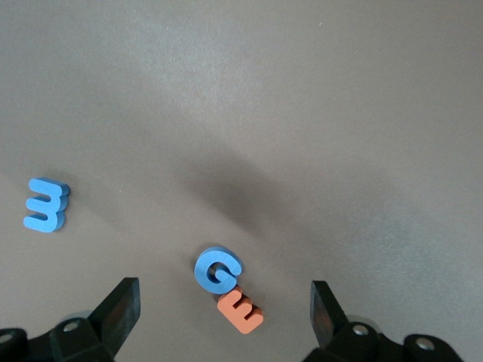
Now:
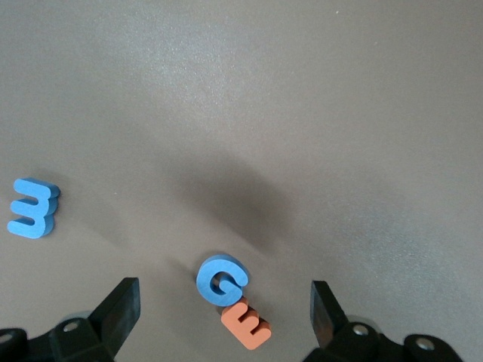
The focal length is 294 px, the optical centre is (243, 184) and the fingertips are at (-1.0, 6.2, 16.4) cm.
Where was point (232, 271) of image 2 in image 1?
[227, 261]
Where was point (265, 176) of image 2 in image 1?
[257, 174]
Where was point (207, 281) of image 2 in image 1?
[204, 271]
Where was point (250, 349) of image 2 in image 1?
[245, 333]
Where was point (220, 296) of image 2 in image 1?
[216, 284]
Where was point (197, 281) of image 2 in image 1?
[195, 271]
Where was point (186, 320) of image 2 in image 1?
[186, 307]
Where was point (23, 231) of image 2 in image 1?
[37, 225]
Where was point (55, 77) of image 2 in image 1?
[64, 85]
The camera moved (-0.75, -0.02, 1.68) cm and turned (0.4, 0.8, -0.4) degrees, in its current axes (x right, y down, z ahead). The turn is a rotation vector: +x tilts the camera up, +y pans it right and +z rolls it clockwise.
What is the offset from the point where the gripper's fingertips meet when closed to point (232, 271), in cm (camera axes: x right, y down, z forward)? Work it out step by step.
Same point in image 1: (227, 261)
Lens distortion: small
Without the rotation = (227, 261) rotated by (-0.4, -0.8, 0.4) degrees = (222, 263)
Disparity in x = 222 - 232 = -10 px
Pixels from centre = 222 - 243 = -21 px
Depth = (focal length * move right - pixels from centre * move ahead) / disparity = (294 * (-0.75) - (-21) * 1.68) / (-10) = (-220.5 - (-35.28)) / (-10) = -185.22 / (-10) = 18.5 cm
Right of the camera = (x - centre x) * depth / focal length = (232 - 243) * 18.5 / 294 = -0.7 cm
Down from the camera = (y - centre y) * depth / focal length = (271 - 184) * 18.5 / 294 = 5.5 cm
From the fingertips = (right, down, depth) - fingertips = (-0.7, 5.5, 18.5) - (-1.0, 6.2, 16.4) = (0.3, -0.7, 2.1) cm
Between the fingers? no
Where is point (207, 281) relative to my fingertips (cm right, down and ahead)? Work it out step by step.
Same point in image 1: (204, 271)
Lens distortion: small
Without the rotation = (204, 271) rotated by (-0.4, -0.8, 0.4) degrees = (199, 273)
Disparity in x = 199 - 207 = -8 px, too small to triangulate
Depth ≈ 18.8 cm
Right of the camera = (x - centre x) * depth / focal length = (207 - 243) * 18.8 / 294 = -2.3 cm
Down from the camera = (y - centre y) * depth / focal length = (281 - 184) * 18.8 / 294 = 6.2 cm
From the fingertips = (right, down, depth) - fingertips = (-2.3, 6.2, 18.8) - (-1.0, 6.2, 16.4) = (-1.3, 0.0, 2.4) cm
Between the fingers? no
